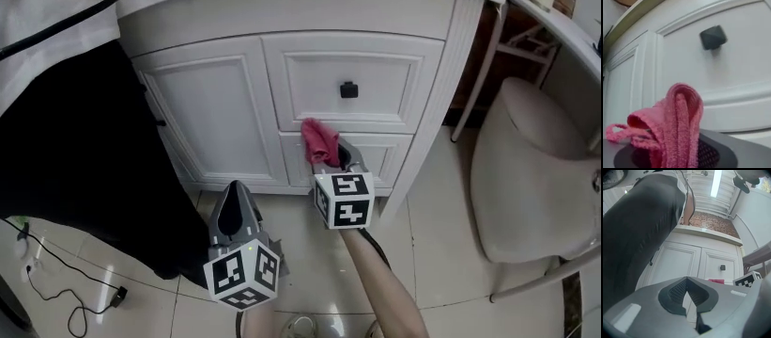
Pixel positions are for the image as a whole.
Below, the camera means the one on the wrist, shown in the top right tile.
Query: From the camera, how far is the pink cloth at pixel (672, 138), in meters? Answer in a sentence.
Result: Measured from the camera, the pink cloth at pixel (672, 138) is 0.069 m away.
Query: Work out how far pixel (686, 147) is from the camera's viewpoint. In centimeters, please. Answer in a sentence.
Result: The range from the camera to pixel (686, 147) is 7.1 cm.
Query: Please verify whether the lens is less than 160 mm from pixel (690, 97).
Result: Yes
